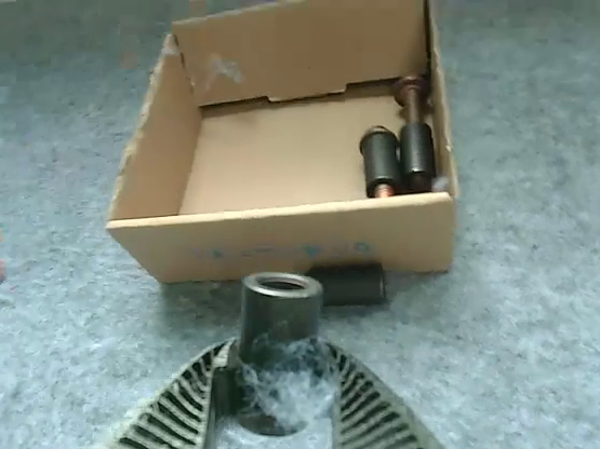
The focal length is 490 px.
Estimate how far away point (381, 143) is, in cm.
24.8
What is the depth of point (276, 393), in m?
0.101
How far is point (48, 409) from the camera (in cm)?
23.6
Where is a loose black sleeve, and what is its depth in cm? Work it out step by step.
Location: (347, 283)
Edge pixels: (345, 265), (348, 304)
Span in the image = sqrt((348 - 345)^2 + (304 - 265)^2) = 39 px
Physical span ≈ 1.8 cm
Depth = focal length * physical span / span in the image = 490 * 1.8 / 39 = 22.6 cm
